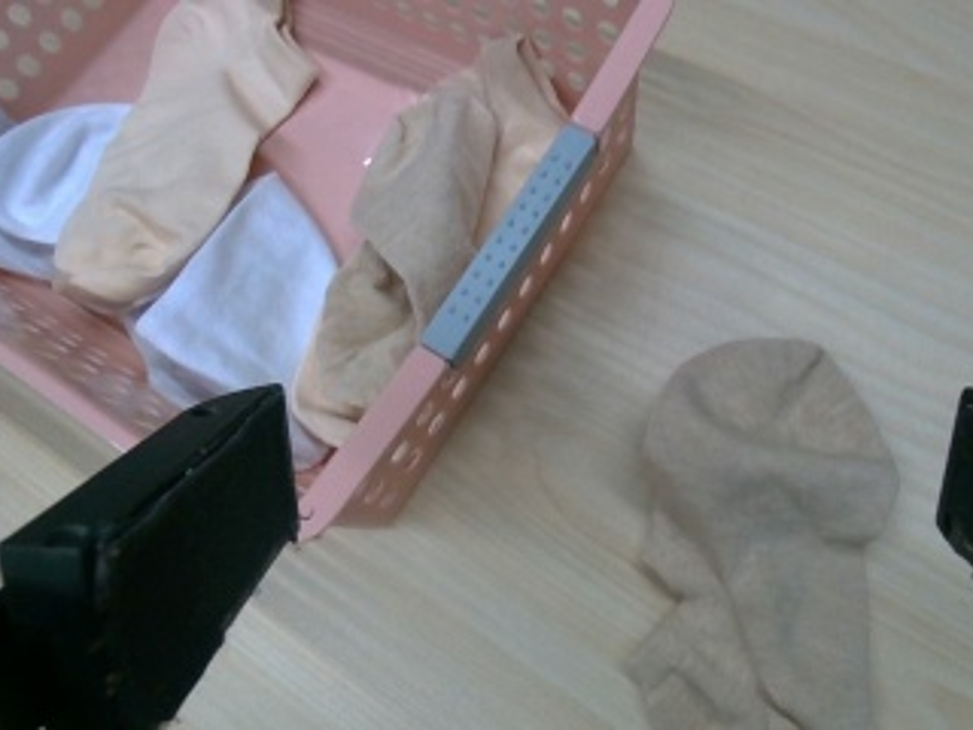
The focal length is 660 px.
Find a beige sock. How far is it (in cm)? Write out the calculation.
Position in the image: (764, 503)
Endpoints: (646, 528), (871, 544)
Apparent span = √((871 − 646)² + (544 − 528)²) = 226 px
Real span ≈ 7.7 cm
Distance = focal length × real span / apparent span = 660 × 7.7 / 226 = 22.5 cm
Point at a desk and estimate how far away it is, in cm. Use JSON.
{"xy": [898, 168], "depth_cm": 27.0}
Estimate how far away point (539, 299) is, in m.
0.268
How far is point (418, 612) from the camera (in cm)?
23.6
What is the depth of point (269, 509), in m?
0.082
